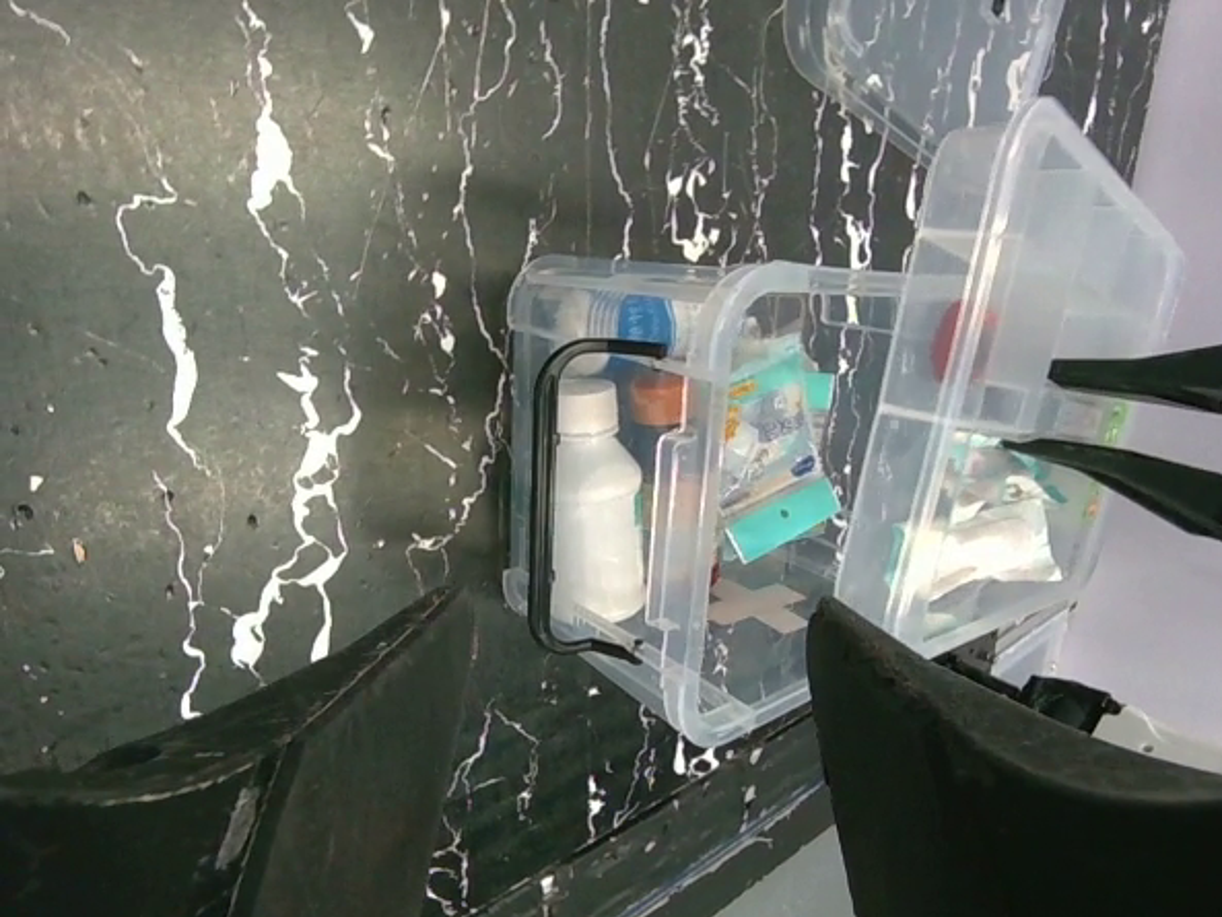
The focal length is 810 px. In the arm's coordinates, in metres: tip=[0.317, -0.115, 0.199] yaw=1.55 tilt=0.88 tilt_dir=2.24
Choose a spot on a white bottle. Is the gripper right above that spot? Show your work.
White bottle: at (598, 474)
Going straight down, the gripper lands at: (278, 417)
Offset right in the image ≈ 0.105 m
Offset up in the image ≈ -0.034 m
Image right, in the arm's axes = (cos(yaw), sin(yaw)) = (cos(1.55), sin(1.55)) = (0.021, 1.000)
Image up, in the arm's axes = (-sin(yaw), cos(yaw)) = (-1.000, 0.021)
Move = offset right * image right + offset up * image up = 0.105 * (0.021, 1.000) + (-0.034) * (-1.000, 0.021) = (0.036, 0.104) m
New position = tip + move = (0.317, -0.115) + (0.036, 0.104) = (0.353, -0.011) m
Length of the move = sqrt(0.036^2 + 0.104^2) = 0.110 m
Lined up (within 0.02 m)? 0.110 >= 0.02, so no
